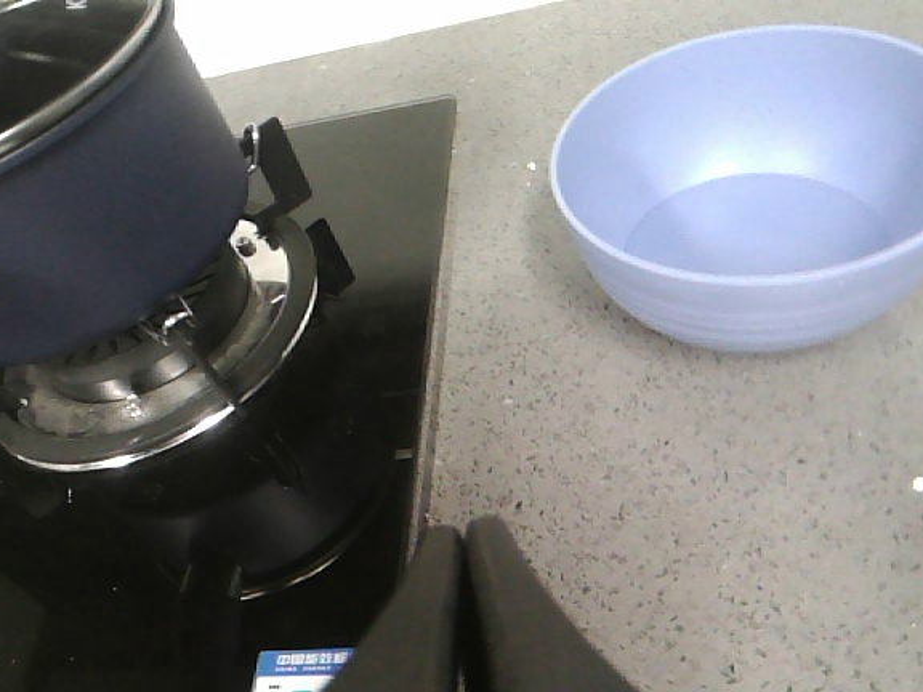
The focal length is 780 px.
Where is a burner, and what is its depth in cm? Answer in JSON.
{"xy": [153, 385], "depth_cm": 36.2}
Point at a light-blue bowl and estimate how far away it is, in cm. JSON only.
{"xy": [761, 183], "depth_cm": 35.6}
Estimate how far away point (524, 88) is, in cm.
48.7
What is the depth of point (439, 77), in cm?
52.2
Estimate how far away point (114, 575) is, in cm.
31.1
